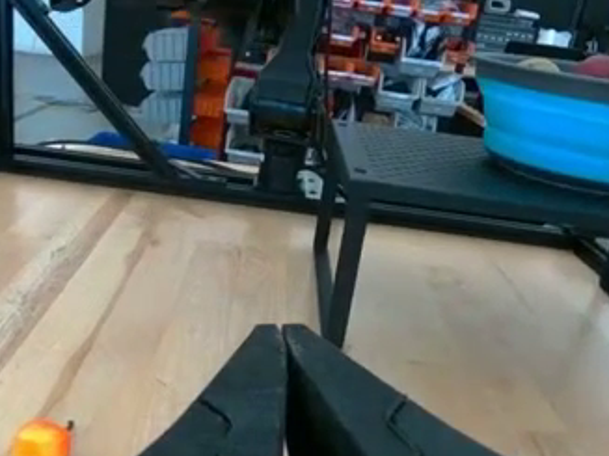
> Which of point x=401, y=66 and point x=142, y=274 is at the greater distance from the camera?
point x=401, y=66
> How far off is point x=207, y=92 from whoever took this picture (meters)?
About 2.700 m from the camera.
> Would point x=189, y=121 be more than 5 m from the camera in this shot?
no
